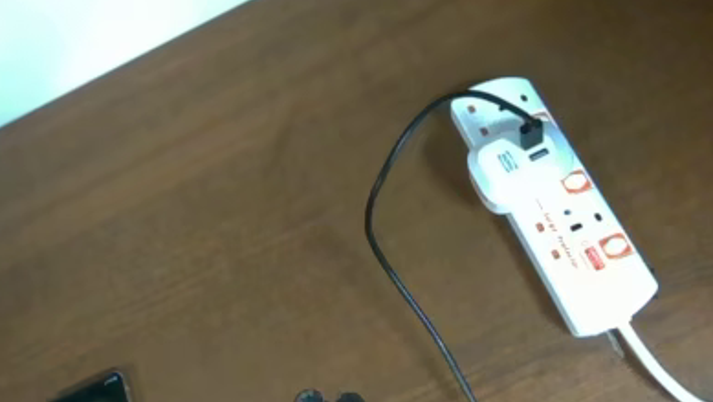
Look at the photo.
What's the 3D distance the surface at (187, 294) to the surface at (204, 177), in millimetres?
105
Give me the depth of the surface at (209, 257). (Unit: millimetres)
499
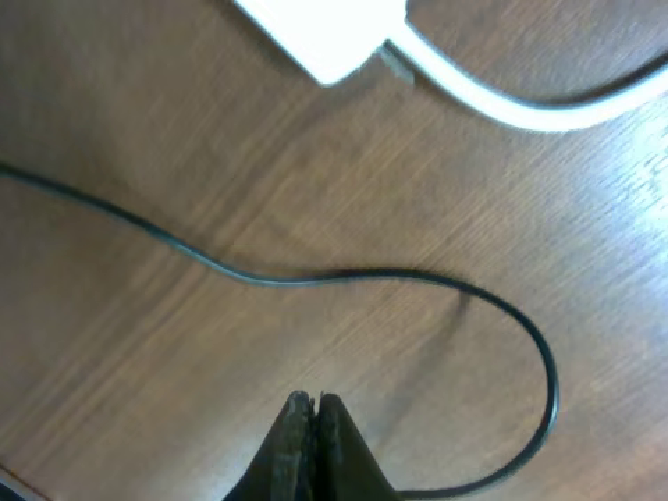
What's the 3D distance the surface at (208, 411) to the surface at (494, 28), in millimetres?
242
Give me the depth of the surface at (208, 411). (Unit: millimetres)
261
